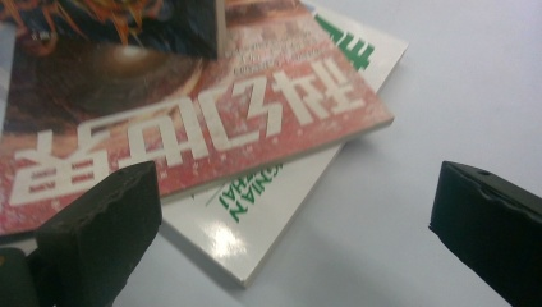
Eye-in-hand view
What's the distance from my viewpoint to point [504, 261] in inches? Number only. 2.4
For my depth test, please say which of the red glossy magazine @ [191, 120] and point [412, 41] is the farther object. point [412, 41]
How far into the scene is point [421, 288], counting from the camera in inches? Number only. 5.0
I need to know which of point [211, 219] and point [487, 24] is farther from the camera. point [487, 24]
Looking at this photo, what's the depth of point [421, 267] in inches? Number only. 5.1
